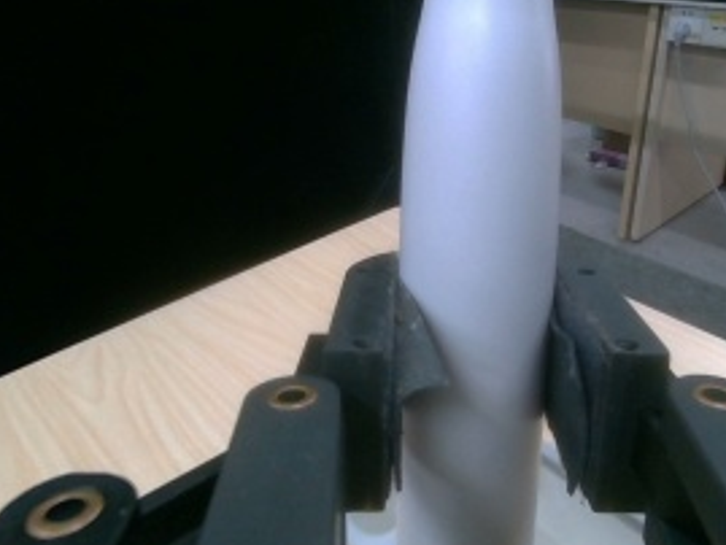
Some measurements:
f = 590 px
the white toothbrush handle at pixel (479, 246) camera distance: 86 mm
farther of the point at (287, 414) and the point at (325, 249): The point at (325, 249)
front-most of the point at (495, 257), the point at (71, 414): The point at (495, 257)
range to the point at (622, 168): 2384 mm
